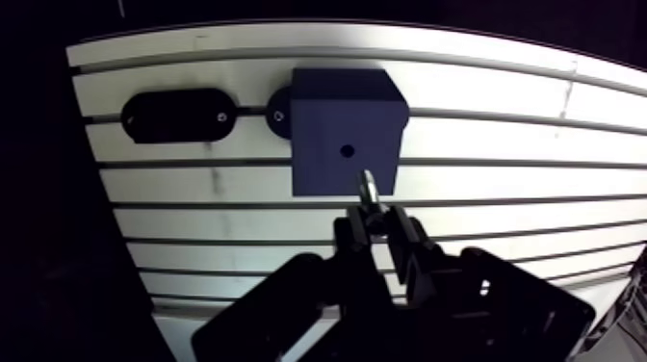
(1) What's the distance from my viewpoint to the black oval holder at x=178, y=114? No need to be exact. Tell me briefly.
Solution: Somewhere near 289 mm.
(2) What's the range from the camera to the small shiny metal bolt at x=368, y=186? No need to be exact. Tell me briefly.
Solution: It's about 199 mm away.
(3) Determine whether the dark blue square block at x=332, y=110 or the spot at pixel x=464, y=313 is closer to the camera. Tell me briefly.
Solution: The spot at pixel x=464, y=313, I think.
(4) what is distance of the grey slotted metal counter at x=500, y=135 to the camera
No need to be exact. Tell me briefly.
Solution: Maybe 319 mm.
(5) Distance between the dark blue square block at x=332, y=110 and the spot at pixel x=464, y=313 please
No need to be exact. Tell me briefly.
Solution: ~165 mm
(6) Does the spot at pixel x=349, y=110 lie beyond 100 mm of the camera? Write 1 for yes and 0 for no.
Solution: 1
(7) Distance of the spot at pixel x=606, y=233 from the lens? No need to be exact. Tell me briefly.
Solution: Looks like 408 mm.
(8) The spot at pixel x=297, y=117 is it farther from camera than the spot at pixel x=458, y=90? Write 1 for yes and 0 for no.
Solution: 0
